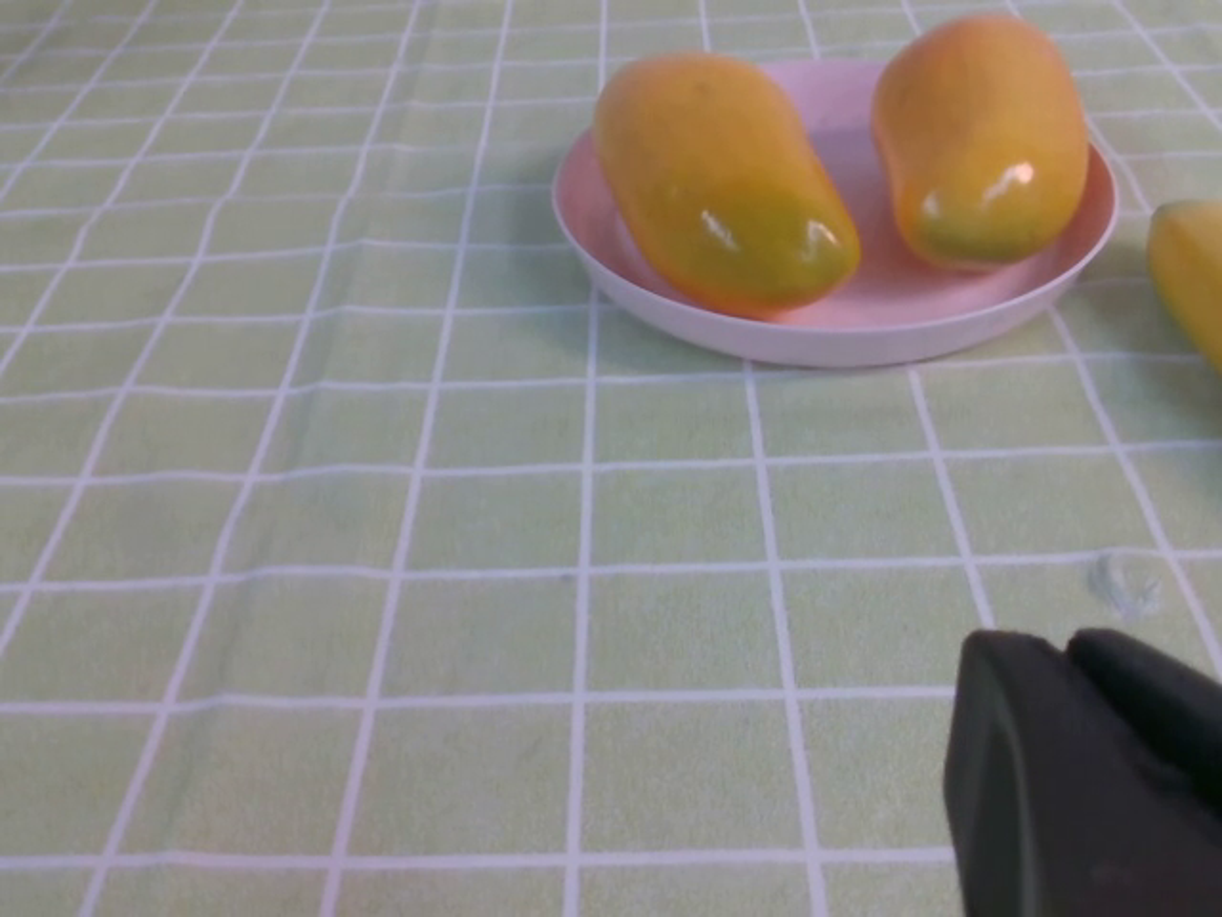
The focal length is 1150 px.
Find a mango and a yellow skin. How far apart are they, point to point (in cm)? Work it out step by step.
Mango: pixel (728, 199), depth ≈ 33.6 cm
Yellow skin: pixel (1186, 228), depth ≈ 34.6 cm
Offset across the image ≈ 13.7 cm
Depth offset = 34.6 - 33.6 = 1.0 cm
Straight-line distance = √(offset across the image² + depth offset²) = √(13.7² + 1.0²) = 13.7 cm
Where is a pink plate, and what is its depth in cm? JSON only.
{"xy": [905, 310], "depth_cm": 36.8}
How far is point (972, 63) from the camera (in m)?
0.369
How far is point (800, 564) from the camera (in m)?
0.291
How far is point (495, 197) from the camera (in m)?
0.446
